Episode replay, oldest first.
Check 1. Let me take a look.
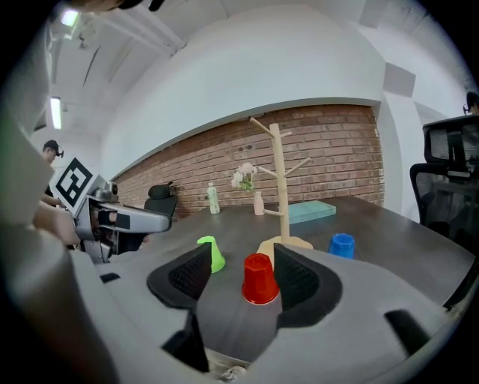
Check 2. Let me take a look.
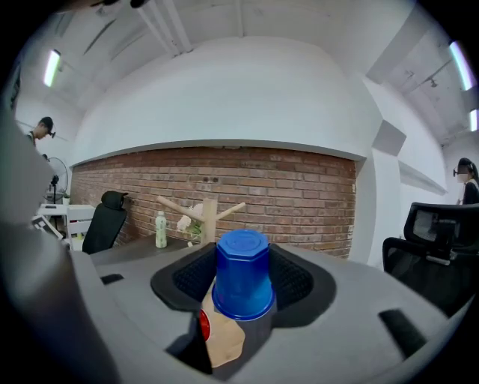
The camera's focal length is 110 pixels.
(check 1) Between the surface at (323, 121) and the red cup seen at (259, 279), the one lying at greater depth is the surface at (323, 121).
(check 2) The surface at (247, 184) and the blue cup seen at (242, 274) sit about 65 centimetres from each other.
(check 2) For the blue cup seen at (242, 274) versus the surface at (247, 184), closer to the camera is the blue cup seen at (242, 274).
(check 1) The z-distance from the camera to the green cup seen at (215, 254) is 26 centimetres.
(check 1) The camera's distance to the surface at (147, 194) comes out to 137 centimetres.
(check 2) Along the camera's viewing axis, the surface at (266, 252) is 10 centimetres out.
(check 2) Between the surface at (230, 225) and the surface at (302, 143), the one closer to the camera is the surface at (302, 143).
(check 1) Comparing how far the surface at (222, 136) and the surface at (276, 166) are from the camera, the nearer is the surface at (276, 166).
